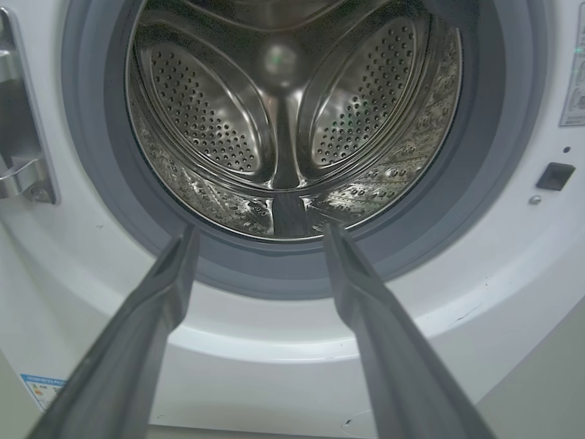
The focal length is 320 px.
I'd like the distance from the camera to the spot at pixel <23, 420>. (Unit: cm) 43.3 centimetres
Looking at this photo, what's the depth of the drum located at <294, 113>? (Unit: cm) 61.0 centimetres
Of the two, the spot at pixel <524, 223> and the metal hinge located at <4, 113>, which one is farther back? the spot at pixel <524, 223>
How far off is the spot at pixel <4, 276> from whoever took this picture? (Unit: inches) 10.6 inches
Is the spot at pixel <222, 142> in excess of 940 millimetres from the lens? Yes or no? no
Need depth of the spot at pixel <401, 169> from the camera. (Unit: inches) 22.8 inches
